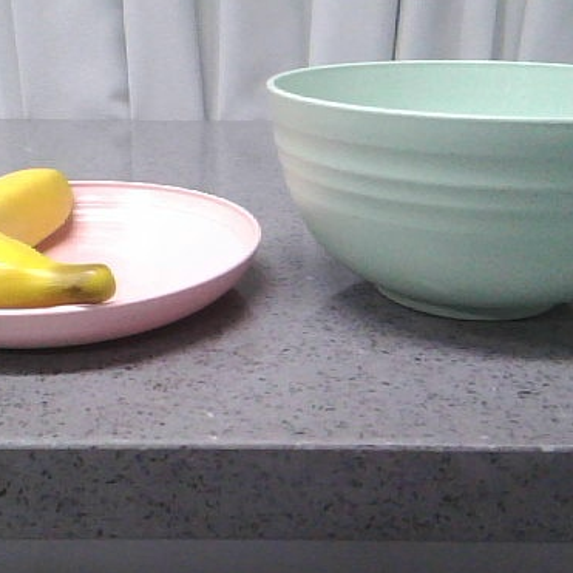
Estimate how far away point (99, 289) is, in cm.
28.0
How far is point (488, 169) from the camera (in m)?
0.26
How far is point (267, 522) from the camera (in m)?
0.26
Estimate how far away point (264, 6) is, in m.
0.80
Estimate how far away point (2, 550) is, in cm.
29.2
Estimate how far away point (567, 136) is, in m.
0.25
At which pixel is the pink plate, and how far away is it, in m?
(172, 246), 0.429 m
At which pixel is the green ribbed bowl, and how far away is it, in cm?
(457, 190), 27.0 cm
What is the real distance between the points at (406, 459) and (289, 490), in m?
0.04
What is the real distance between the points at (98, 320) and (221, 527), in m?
0.09
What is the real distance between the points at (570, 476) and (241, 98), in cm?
65.8
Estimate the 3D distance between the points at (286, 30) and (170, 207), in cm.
45.6
